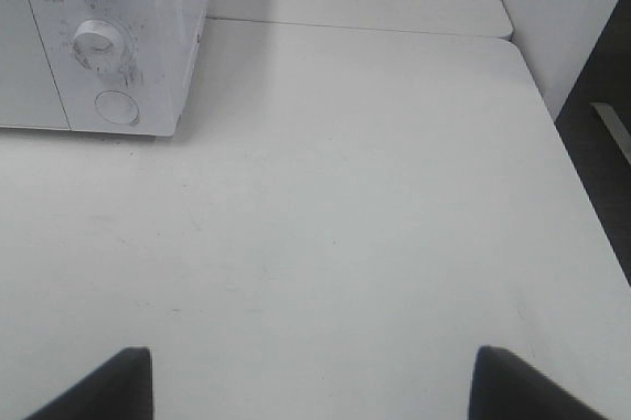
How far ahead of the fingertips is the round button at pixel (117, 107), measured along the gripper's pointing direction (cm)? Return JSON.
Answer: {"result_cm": 39.5}
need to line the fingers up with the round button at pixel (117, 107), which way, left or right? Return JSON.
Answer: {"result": "left"}
